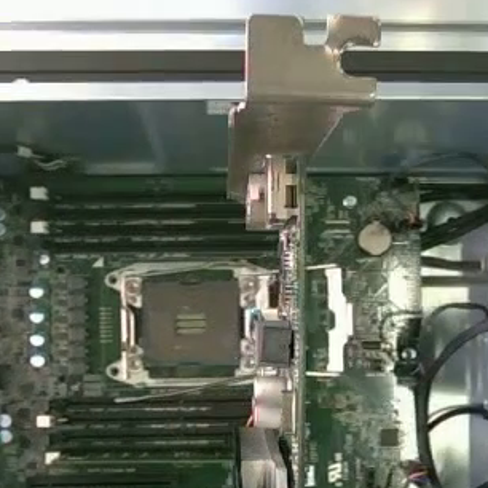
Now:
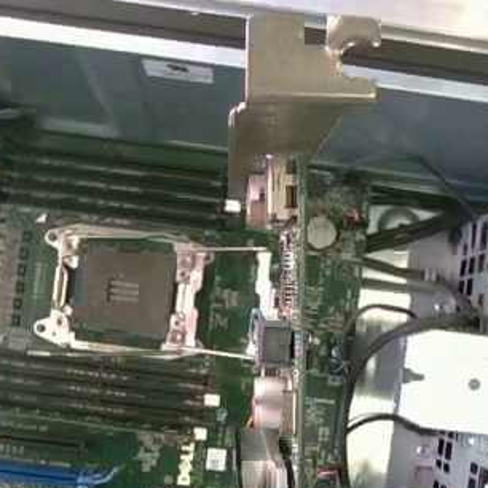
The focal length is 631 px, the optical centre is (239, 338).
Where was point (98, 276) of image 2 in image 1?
[163, 312]
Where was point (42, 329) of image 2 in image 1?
[115, 372]
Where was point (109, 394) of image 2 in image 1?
[191, 427]
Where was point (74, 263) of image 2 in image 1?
[138, 303]
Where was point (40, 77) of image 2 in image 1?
[97, 129]
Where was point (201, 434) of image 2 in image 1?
hidden
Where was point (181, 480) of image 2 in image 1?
out of view
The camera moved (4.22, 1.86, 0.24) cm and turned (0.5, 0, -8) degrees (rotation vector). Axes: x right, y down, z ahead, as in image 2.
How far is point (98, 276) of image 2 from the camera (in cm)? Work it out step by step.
Same point in image 1: (163, 312)
Lens distortion: small
Corrected for the turn = (163, 312) rotated by (-0.5, 0, 8) degrees = (167, 307)
Parallax in x = 167 - 98 = 69 px
Pixels from centre = 167 - 239 = -72 px
Depth = (focal length * move right - pixels from centre * move ahead) / parallax = (631 * 4.22 - (-72) * 0.24) / 69 = (2662.82 - (-17.28)) / 69 = 2680.1 / 69 = 38.8 cm
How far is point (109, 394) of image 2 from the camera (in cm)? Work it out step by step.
Same point in image 1: (191, 427)
Lens distortion: small
Corrected for the turn = (191, 427) rotated by (-0.5, 0, 8) degrees = (179, 425)
Parallax in x = 179 - 109 = 70 px
Pixels from centre = 179 - 239 = -60 px
Depth = (focal length * move right - pixels from centre * move ahead) / parallax = (631 * 4.22 - (-60) * 0.24) / 70 = (2662.82 - (-14.4)) / 70 = 2677.22 / 70 = 38.2 cm
